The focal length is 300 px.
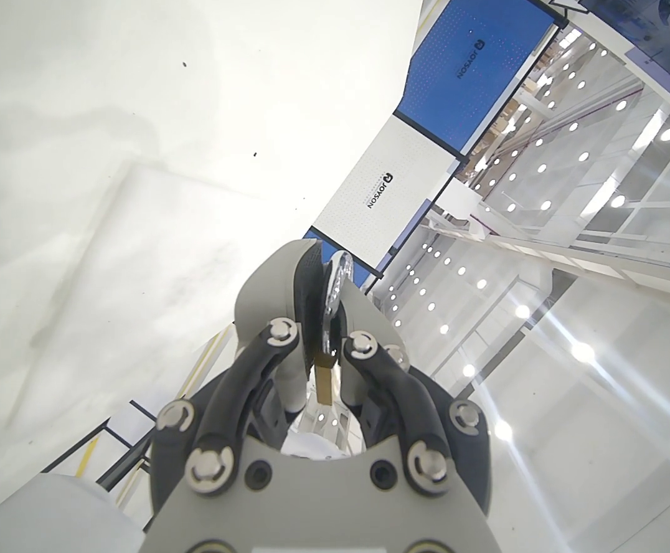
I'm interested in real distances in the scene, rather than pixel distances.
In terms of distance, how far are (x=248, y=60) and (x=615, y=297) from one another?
6.76 m

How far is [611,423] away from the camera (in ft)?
14.76

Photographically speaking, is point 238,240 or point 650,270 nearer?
point 238,240

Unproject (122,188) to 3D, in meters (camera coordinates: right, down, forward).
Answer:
(-0.103, -0.042, 0.137)

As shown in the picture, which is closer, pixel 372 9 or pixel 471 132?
pixel 372 9

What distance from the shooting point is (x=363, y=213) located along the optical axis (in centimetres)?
332.0

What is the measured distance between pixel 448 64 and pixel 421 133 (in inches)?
26.62

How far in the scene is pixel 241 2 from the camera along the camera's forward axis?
12.4 cm

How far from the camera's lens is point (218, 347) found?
13.957ft

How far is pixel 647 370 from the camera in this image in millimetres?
4180

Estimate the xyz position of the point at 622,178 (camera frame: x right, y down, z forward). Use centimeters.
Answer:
(509.0, -172.8, 498.6)

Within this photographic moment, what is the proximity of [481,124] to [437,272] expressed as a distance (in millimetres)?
6947

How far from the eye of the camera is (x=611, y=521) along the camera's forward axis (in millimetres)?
4016

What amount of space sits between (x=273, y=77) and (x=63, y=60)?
0.13 meters

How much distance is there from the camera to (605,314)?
5.00 m

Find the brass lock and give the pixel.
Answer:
(323, 383)

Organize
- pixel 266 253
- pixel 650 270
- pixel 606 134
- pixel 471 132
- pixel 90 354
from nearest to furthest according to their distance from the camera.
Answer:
pixel 90 354
pixel 266 253
pixel 471 132
pixel 650 270
pixel 606 134

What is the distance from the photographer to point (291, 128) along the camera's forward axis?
25.4 cm
